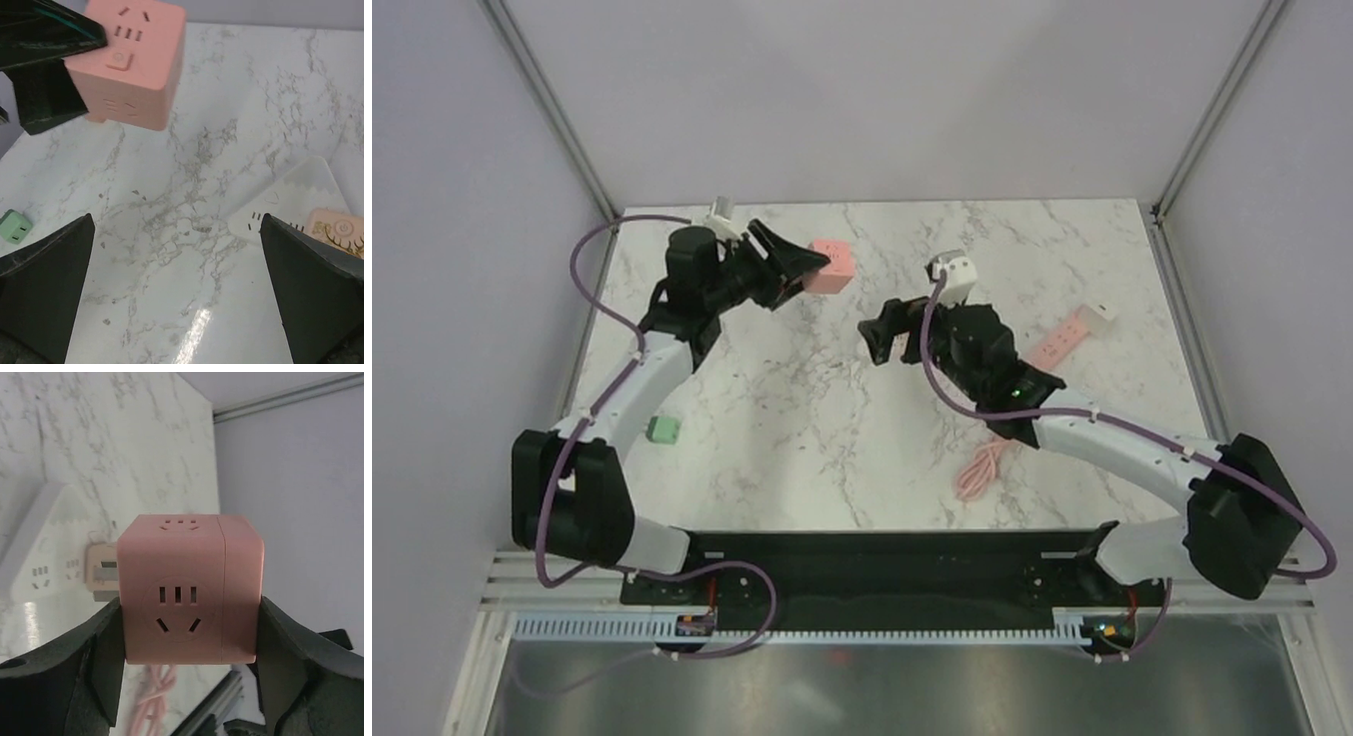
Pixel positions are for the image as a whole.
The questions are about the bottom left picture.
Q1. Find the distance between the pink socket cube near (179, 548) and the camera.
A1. approx. 120 millimeters

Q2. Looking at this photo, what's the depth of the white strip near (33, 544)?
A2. approx. 303 millimeters

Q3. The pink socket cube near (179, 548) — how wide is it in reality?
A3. approx. 57 millimeters

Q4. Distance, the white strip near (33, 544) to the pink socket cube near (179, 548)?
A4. approx. 237 millimeters

